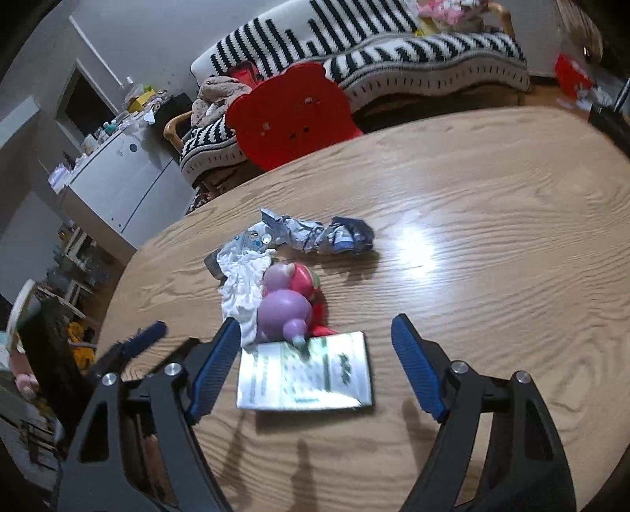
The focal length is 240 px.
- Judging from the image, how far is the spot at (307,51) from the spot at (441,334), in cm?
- 138.7cm
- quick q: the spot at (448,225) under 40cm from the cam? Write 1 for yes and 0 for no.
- 1
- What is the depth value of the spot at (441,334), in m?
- 0.152m
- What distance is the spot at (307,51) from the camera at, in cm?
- 92.1cm
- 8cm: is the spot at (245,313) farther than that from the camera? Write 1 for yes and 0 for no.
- 1
